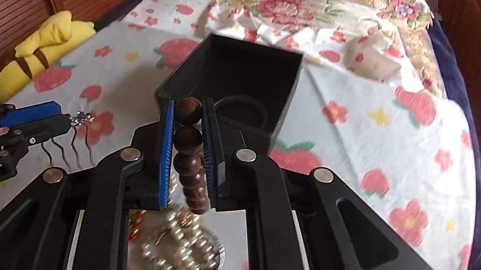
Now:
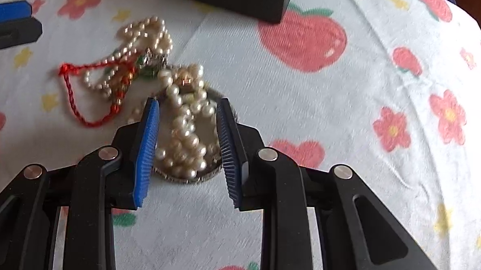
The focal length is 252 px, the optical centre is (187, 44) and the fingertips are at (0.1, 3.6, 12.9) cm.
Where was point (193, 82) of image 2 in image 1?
[191, 225]
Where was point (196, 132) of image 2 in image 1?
[193, 255]
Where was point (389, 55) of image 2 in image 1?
[359, 181]
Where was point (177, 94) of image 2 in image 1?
[178, 232]
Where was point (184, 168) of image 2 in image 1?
out of view
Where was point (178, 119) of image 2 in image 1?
[179, 248]
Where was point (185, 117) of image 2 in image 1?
[185, 246]
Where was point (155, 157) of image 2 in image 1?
[163, 269]
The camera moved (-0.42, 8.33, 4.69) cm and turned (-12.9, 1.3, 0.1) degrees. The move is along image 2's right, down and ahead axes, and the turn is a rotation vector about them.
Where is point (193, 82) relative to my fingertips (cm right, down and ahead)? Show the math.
In image 1: (191, 225)
Lens distortion: too large to triangulate
Depth ≈ 14.3 cm
Right of the camera = (x − centre x) × depth ÷ focal length = (193 − 187) × 14.3 ÷ 252 = 0.3 cm
Down from the camera = (y − centre y) × depth ÷ focal length = (82 − 44) × 14.3 ÷ 252 = 2.2 cm
From the fingertips = (right, down, depth) − fingertips = (0.3, 2.2, 14.3) − (0.1, 3.6, 12.9) = (0.2, -1.4, 1.4) cm
If I closed now, would that point be between the fingertips? no
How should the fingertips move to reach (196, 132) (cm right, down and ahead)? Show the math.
In image 1: (193, 255)
Lens distortion: too large to triangulate
Depth ≈ 13.3 cm
Right of the camera ≈ 0.5 cm
Down from the camera ≈ 4.8 cm
From the fingertips = (right, down, depth) − fingertips = (0.5, 4.8, 13.3) − (0.1, 3.6, 12.9) = (0.4, 1.2, 0.4) cm
If I closed now, would that point be between the fingertips? maybe
